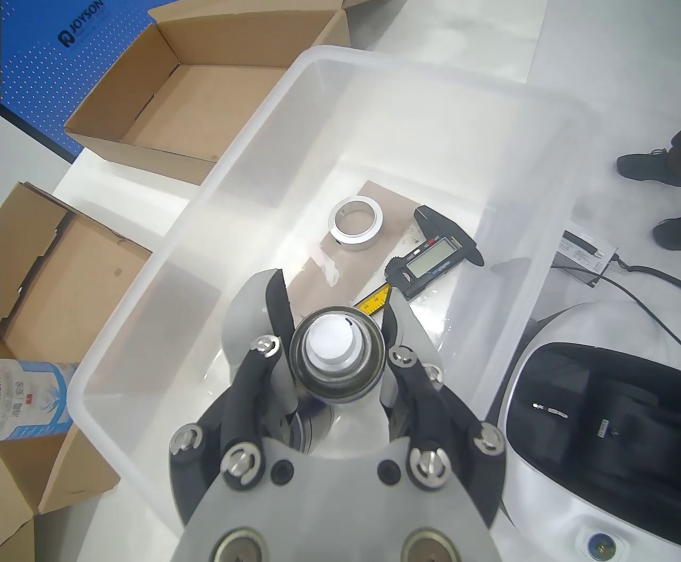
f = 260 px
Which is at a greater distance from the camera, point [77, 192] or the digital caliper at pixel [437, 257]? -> Point [77, 192].
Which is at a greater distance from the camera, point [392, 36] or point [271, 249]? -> Point [392, 36].
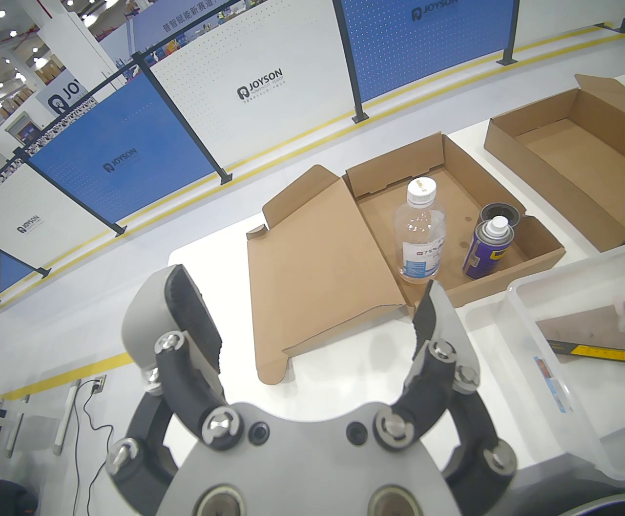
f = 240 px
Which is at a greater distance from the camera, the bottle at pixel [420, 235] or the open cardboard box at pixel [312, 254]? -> The open cardboard box.
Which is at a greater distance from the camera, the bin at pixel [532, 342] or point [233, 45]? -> Point [233, 45].
